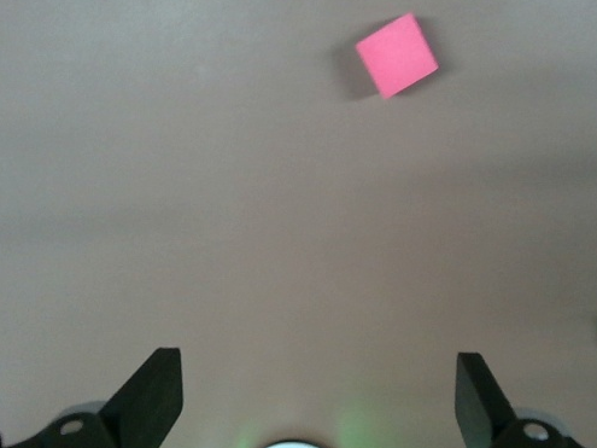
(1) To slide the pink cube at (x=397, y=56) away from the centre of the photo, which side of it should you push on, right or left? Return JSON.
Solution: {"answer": "left"}
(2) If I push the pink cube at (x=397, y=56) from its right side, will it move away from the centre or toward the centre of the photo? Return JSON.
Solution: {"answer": "toward the centre"}
